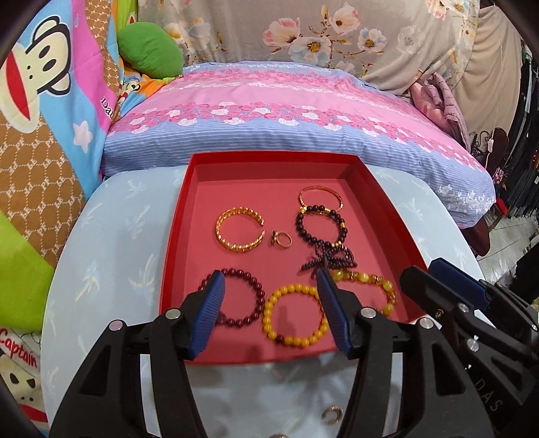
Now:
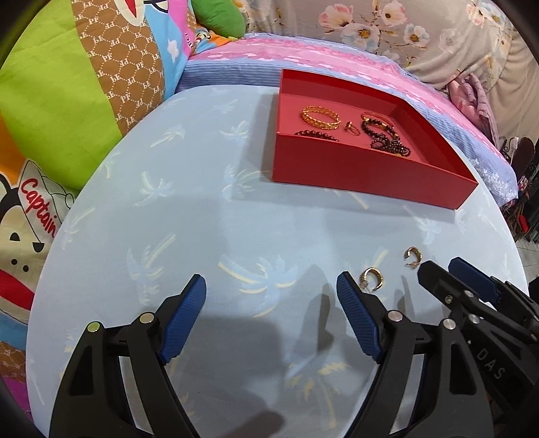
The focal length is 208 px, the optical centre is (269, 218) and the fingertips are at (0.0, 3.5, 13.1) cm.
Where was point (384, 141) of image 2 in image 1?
[322, 251]
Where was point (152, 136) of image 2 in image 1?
[75, 284]
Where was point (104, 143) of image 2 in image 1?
[42, 284]
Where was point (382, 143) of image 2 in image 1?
[320, 256]
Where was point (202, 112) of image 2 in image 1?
[114, 239]
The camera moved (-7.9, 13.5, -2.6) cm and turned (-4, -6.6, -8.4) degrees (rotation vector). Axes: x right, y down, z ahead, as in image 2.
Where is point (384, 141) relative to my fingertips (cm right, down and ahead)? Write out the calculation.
Match in image 1: (322, 251)
Lens distortion: too large to triangulate
Depth: about 23.3 cm
Right of the camera: about 15.4 cm
Down from the camera: about -10.4 cm
From the fingertips = (right, down, depth) - fingertips = (15.4, -10.4, 23.3) - (0.0, 3.5, 13.1) = (15.4, -13.9, 10.2) cm
Would closing now pinch that exact spot? no
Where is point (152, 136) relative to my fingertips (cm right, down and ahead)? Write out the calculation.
Match in image 1: (75, 284)
Lens distortion: too large to triangulate
Depth: about 21.8 cm
Right of the camera: about -14.8 cm
Down from the camera: about -10.4 cm
From the fingertips = (right, down, depth) - fingertips = (-14.8, -10.4, 21.8) - (0.0, 3.5, 13.1) = (-14.8, -13.9, 8.7) cm
Would closing now pinch that exact spot? no
